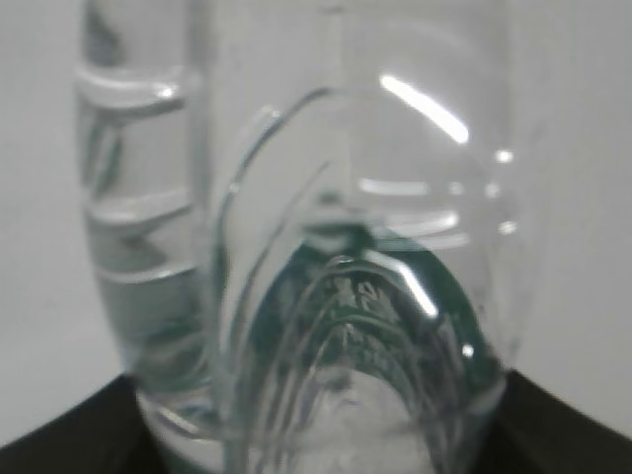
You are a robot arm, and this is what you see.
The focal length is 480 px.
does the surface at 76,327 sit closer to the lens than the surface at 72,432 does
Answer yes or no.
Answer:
no
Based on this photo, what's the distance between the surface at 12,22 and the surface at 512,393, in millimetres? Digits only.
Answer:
288
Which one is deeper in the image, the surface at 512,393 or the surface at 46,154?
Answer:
surface at 46,154
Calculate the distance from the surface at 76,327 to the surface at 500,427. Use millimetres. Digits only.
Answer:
314
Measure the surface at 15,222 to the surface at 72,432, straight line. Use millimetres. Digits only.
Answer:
238
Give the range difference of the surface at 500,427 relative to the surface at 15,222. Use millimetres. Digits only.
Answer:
-196
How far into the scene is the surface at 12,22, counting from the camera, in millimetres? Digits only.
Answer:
252
